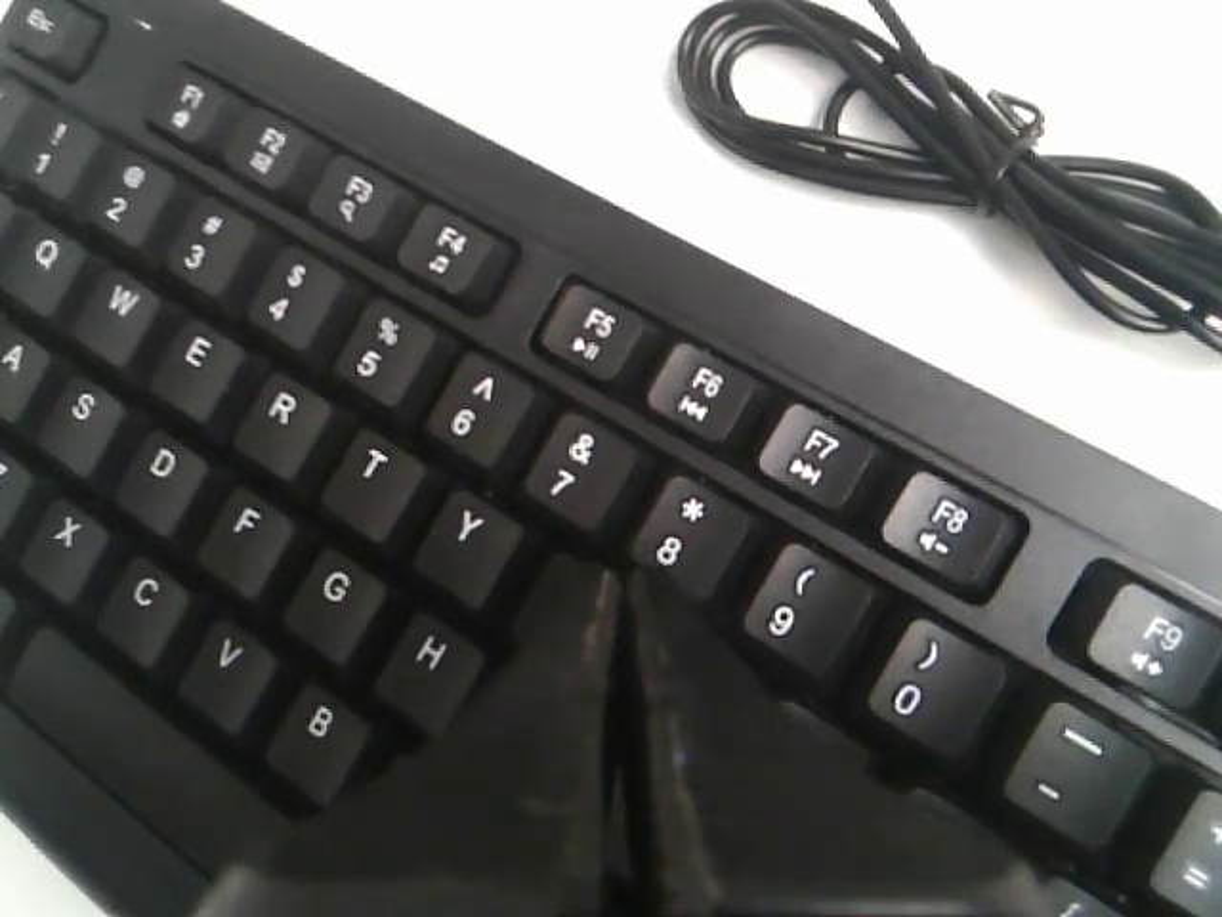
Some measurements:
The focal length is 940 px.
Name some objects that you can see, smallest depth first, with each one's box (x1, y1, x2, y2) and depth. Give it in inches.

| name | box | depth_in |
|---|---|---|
| coiled black cable | [678, 0, 1222, 352] | 5.5 |
| black keyboard | [0, 0, 1222, 917] | 6.2 |

